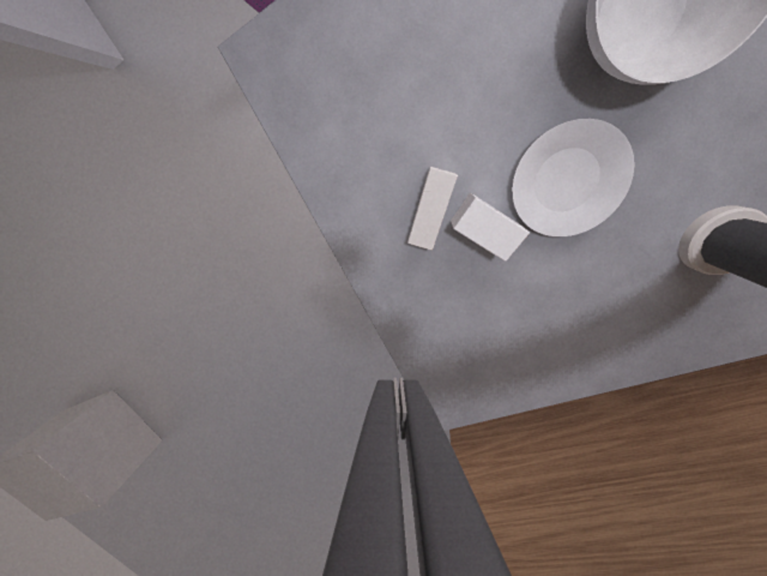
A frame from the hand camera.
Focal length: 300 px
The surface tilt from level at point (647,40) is 0°.
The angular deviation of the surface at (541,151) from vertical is 65°.
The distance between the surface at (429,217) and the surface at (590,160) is 215 mm.
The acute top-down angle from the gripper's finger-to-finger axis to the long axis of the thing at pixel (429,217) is 77°.
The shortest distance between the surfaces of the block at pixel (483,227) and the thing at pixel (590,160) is 6 mm.
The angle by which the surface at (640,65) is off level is 48°.
